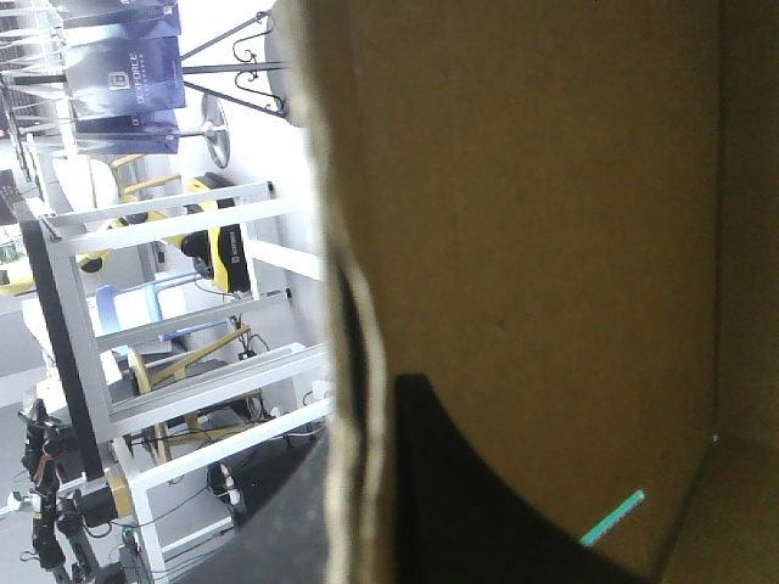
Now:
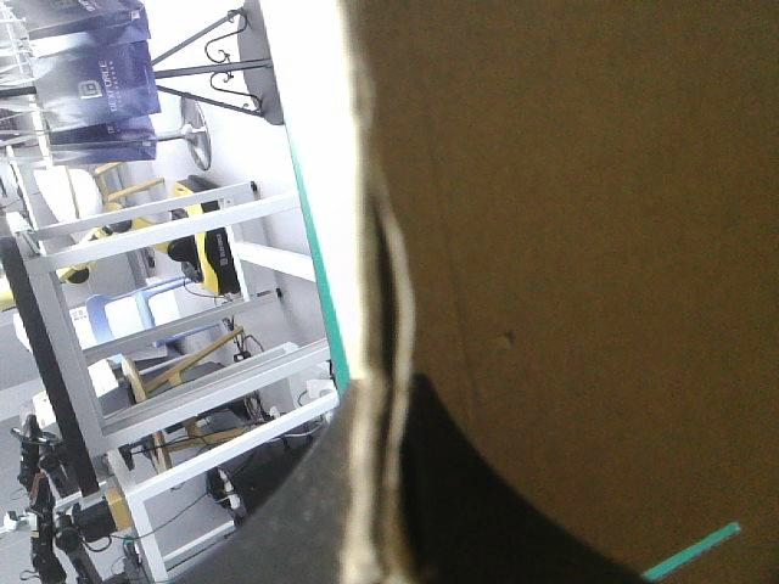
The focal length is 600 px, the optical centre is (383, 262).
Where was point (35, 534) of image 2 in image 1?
[38, 516]
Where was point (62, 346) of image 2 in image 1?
[77, 332]
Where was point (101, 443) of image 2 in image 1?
[108, 430]
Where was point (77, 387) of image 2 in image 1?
[89, 373]
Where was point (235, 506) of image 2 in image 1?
[235, 502]
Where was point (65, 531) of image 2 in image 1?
[67, 514]
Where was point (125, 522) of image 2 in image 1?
[127, 510]
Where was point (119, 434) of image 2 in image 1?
[125, 423]
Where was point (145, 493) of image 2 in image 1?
[148, 482]
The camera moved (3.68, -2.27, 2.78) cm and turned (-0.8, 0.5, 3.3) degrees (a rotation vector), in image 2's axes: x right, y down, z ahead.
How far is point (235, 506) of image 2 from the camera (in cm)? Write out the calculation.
In image 1: (235, 502)
Lens distortion: small
Corrected for the turn = (235, 502) rotated by (0.8, -0.5, -3.3) degrees = (244, 501)
Parallax in x = 244 − 235 = 9 px, too small to triangulate
Depth ≈ 334.8 cm
